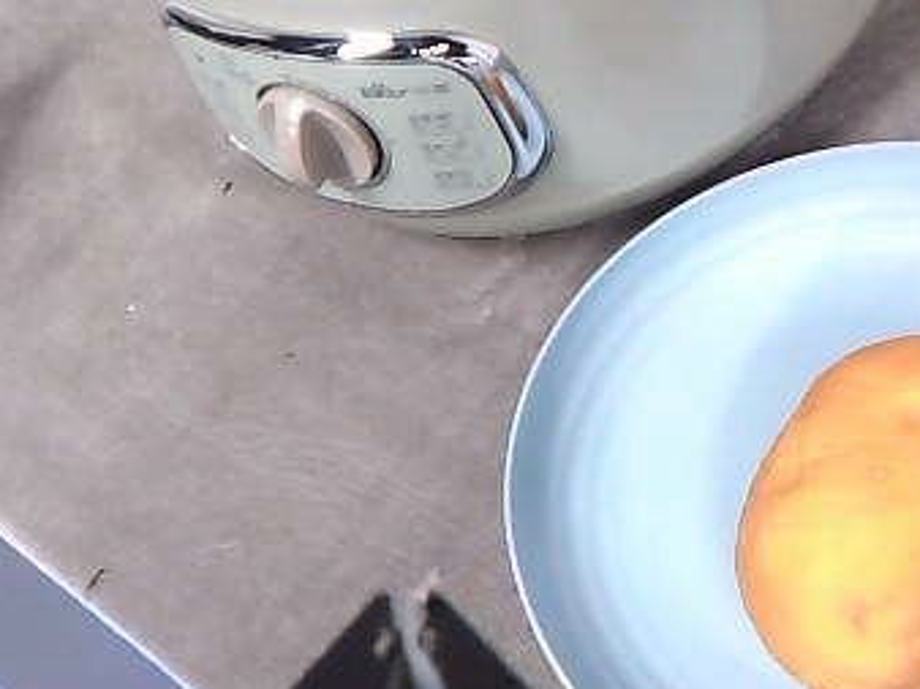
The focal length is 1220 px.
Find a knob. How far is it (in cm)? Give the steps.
Position in the image: (322, 145)
Edge pixels: (262, 118), (381, 171)
Size in pixels = √((381 − 262)² + (171 − 118)²) = 130 px
Real size ≈ 3.8 cm
Distance = focal length × real size / size in pixels = 1220 × 3.8 / 130 = 35.7 cm
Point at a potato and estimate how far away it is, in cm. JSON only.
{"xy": [885, 513], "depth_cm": 27.7}
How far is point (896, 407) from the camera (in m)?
0.288
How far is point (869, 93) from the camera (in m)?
0.396
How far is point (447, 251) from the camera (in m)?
0.427
